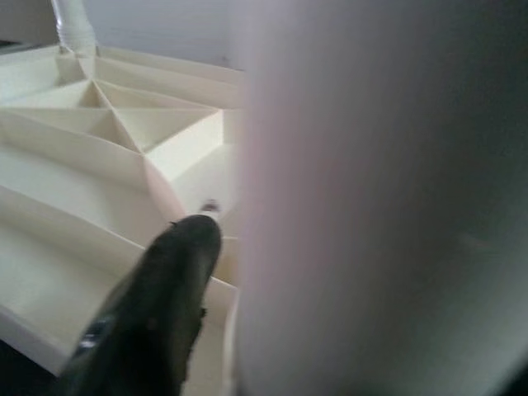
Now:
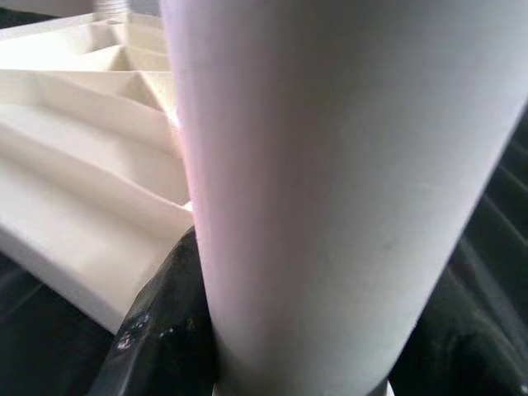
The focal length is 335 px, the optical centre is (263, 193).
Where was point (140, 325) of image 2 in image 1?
on the gripper
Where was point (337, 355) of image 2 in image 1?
out of view
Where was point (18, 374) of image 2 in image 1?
out of view
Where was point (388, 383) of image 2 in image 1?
out of view
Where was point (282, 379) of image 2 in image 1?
out of view
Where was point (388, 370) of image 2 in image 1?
out of view
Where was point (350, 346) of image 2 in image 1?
out of view
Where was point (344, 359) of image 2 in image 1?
out of view
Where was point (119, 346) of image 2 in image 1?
on the gripper
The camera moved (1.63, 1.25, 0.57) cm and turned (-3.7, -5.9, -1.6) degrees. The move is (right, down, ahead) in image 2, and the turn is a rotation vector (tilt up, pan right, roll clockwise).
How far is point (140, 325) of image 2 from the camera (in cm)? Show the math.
Same point in image 1: it moves with the camera, so can't triangulate
Estimated depth ≈ 5.7 cm
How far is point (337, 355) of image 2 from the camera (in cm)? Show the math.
Same point in image 1: out of view, so can't triangulate
Estimated depth ≈ 5.3 cm
